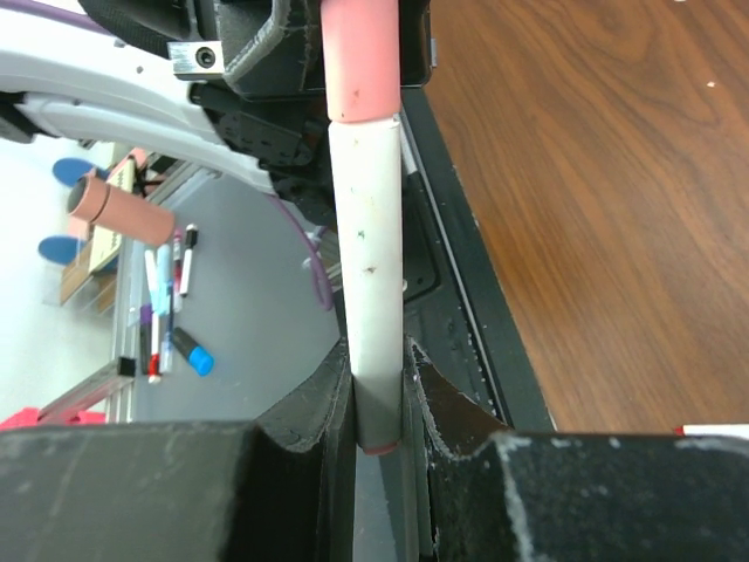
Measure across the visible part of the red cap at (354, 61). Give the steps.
Actual size ≈ 1.2 cm
Opposite edges: (324, 62), (399, 60)
Size in the image = √((399 - 324)² + (62 - 60)²) = 75 px
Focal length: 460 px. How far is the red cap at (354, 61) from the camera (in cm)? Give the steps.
Depth = focal length · actual size / size in the image = 460 · 1.2 / 75 = 7.4 cm
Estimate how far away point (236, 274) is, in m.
0.591
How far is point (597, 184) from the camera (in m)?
0.352
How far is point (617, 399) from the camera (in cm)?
30.2
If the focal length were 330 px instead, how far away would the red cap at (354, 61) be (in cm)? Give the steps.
Depth = focal length · actual size / size in the image = 330 · 1.2 / 75 = 5.3 cm
